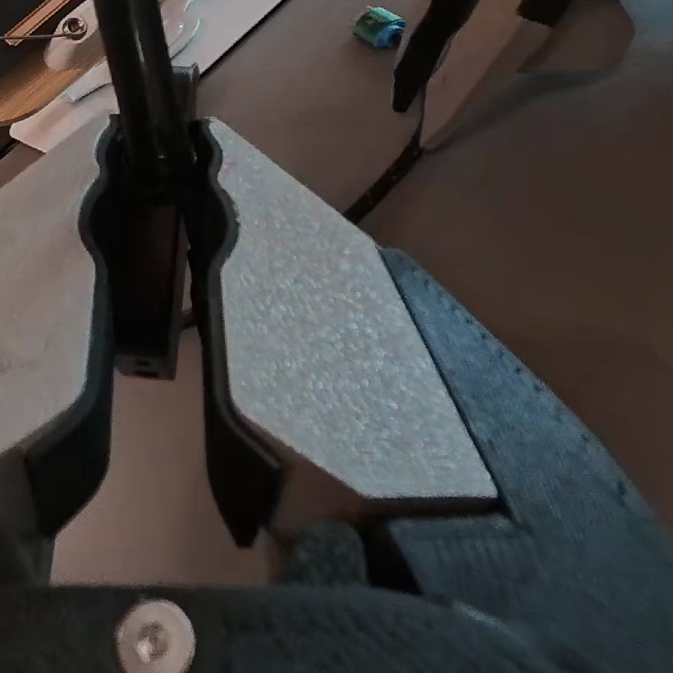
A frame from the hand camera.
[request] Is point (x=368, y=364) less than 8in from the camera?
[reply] Yep
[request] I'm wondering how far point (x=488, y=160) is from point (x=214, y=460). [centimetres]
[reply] 21.3cm
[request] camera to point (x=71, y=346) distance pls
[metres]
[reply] 0.076m
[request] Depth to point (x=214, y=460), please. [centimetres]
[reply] 8.2cm
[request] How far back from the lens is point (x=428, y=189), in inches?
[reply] 10.5in
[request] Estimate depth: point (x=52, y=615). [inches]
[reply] 2.1in
